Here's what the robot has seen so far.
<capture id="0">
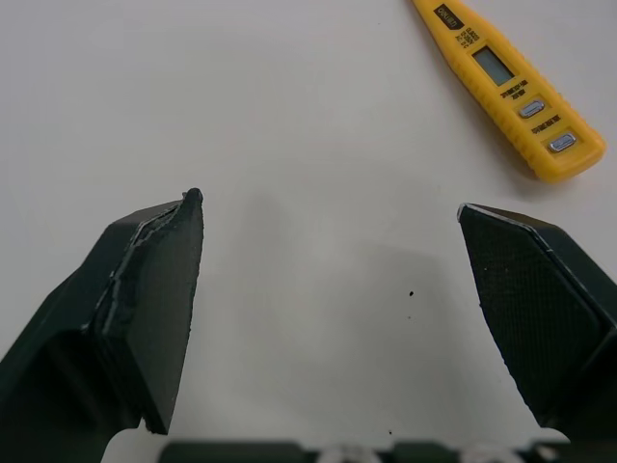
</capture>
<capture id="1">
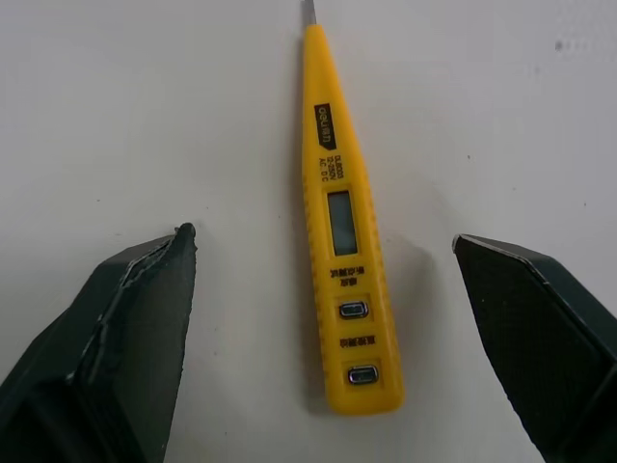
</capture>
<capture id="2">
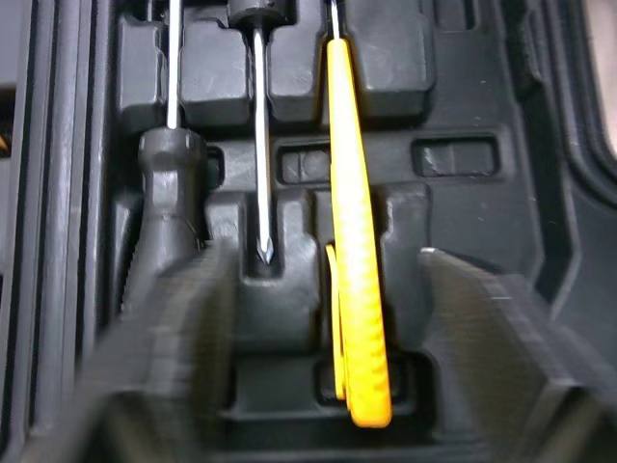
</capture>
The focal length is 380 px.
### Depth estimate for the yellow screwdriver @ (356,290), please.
It's roughly 10.6 cm from the lens.

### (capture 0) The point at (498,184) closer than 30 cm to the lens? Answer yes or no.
yes

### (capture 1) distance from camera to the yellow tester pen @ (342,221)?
It's roughly 9.6 cm from the lens.

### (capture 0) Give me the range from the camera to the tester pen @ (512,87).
I'd estimate 13.5 cm.

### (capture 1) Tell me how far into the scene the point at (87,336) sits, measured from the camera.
Looks like 5.6 cm.

